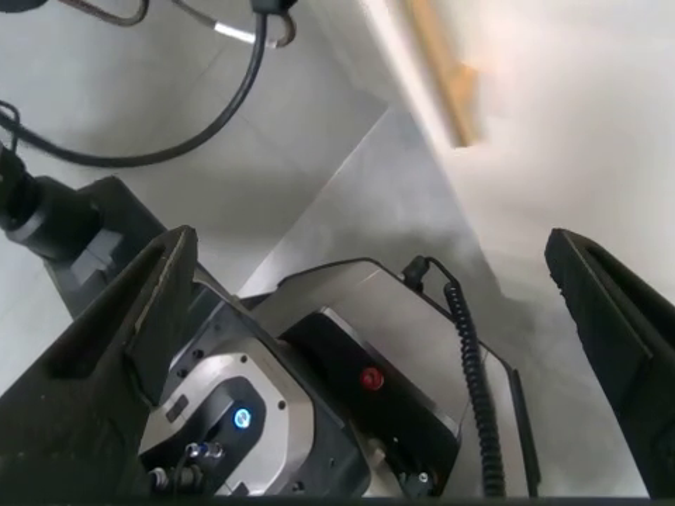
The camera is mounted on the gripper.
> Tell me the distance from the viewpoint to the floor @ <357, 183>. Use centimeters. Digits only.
102.4
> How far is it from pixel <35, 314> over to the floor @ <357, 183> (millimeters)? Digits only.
664
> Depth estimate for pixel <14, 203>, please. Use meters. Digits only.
0.520
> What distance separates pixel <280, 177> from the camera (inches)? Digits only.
40.2
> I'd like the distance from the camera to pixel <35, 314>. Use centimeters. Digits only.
80.1
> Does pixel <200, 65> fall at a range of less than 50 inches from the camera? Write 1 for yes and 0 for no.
1
